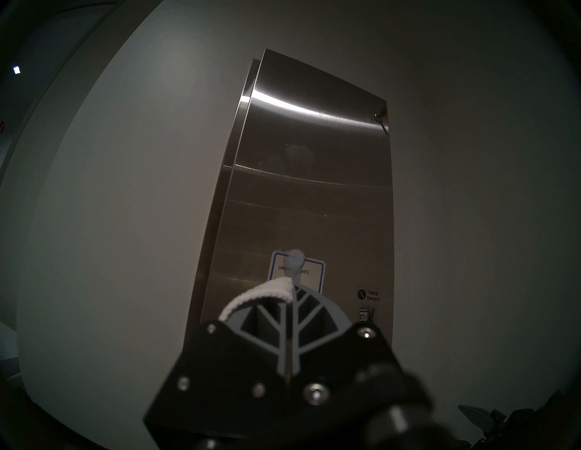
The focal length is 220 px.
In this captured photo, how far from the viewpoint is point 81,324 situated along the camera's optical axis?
0.246 m

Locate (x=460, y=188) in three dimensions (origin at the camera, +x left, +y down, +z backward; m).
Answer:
(-0.479, -0.105, -0.567)

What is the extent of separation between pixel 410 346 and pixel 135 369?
49.5cm

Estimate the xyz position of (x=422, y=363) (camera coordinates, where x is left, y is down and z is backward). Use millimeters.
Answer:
(-286, 298, -424)

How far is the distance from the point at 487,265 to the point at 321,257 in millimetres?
487

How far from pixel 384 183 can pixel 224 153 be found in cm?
30.5

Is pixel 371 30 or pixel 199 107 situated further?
pixel 371 30

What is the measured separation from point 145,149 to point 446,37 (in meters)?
0.994

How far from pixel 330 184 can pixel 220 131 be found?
0.219 meters

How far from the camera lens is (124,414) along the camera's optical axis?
9.14 inches

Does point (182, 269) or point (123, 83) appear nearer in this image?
point (182, 269)

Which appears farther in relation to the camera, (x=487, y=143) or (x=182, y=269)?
(x=487, y=143)

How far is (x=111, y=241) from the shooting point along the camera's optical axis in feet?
0.941

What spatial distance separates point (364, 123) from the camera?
0.441 metres

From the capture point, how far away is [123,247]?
0.956 ft

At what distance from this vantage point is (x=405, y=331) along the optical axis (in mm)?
426

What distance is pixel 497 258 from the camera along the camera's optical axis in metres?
0.467

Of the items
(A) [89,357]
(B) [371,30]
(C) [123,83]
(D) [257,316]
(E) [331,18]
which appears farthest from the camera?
(B) [371,30]

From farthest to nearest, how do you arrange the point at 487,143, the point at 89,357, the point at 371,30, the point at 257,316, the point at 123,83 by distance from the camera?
the point at 371,30, the point at 487,143, the point at 123,83, the point at 89,357, the point at 257,316

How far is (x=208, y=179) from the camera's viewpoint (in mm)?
358

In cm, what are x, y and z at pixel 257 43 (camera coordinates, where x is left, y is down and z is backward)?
(7.9, -43.5, -47.0)

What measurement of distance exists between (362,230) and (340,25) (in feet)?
2.339

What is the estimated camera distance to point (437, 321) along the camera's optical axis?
466mm
